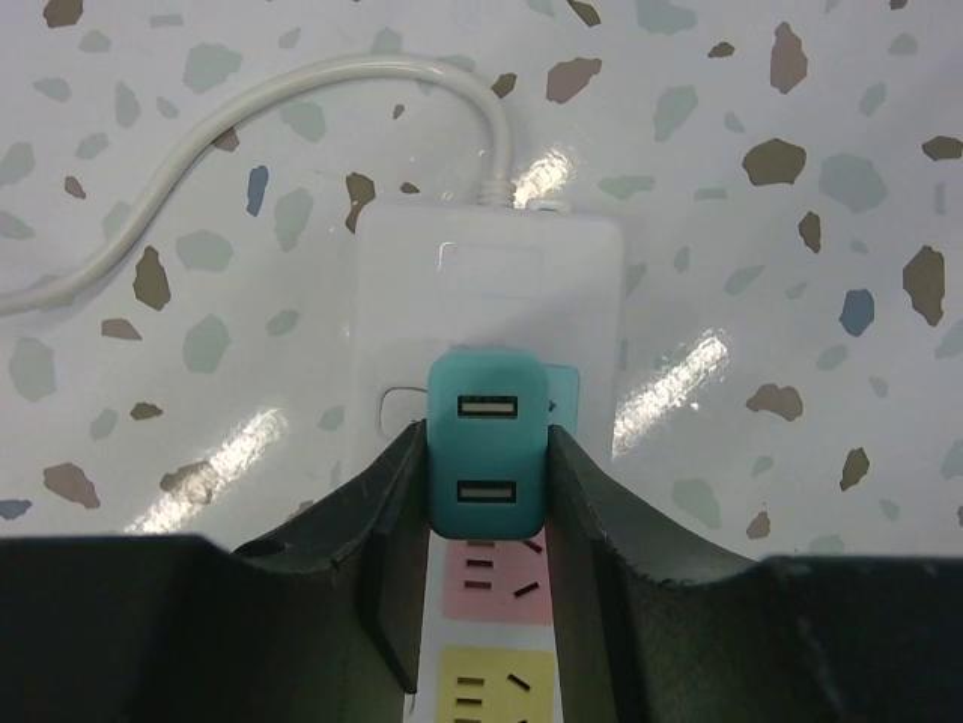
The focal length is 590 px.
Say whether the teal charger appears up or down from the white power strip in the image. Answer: down
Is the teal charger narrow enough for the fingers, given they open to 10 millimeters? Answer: no
